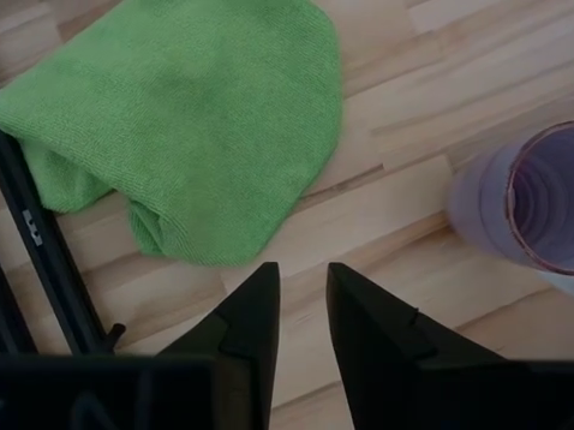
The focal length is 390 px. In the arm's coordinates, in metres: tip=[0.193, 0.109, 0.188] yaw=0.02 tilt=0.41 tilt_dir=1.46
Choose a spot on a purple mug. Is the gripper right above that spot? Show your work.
Purple mug: pixel (551, 193)
Spot straight below the gripper: (270, 256)
Error right in the picture ~ 0.198 m
Error up in the picture ~ 0.044 m
Picture right, in the arm's axes = (cos(yaw), sin(yaw)) = (cos(0.02), sin(0.02)) = (1.000, 0.020)
Picture up, in the arm's axes = (-sin(yaw), cos(yaw)) = (-0.020, 1.000)
Move = error right * picture right + error up * picture up = 0.198 * (1.000, 0.020) + 0.044 * (-0.020, 1.000) = (0.197, 0.048) m
New position = tip + move = (0.193, 0.109) + (0.197, 0.048) = (0.390, 0.157) m
Distance to move = sqrt(0.197**2 + 0.048**2) = 0.203 m
Lined up (within 0.02 m)? 0.203 >= 0.02, so no
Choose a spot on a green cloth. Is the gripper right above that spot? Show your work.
Green cloth: pixel (178, 112)
Spot straight below the gripper: (270, 256)
Error right in the picture ~ -0.067 m
Error up in the picture ~ 0.104 m
Picture right, in the arm's axes = (cos(yaw), sin(yaw)) = (cos(0.02), sin(0.02)) = (1.000, 0.020)
Picture up, in the arm's axes = (-sin(yaw), cos(yaw)) = (-0.020, 1.000)
Move = error right * picture right + error up * picture up = -0.067 * (1.000, 0.020) + 0.104 * (-0.020, 1.000) = (-0.069, 0.103) m
New position = tip + move = (0.193, 0.109) + (-0.069, 0.103) = (0.124, 0.212) m
Distance to move = sqrt((-0.069)**2 + 0.103**2) = 0.124 m
Lined up (within 0.02 m)? 0.124 >= 0.02, so no
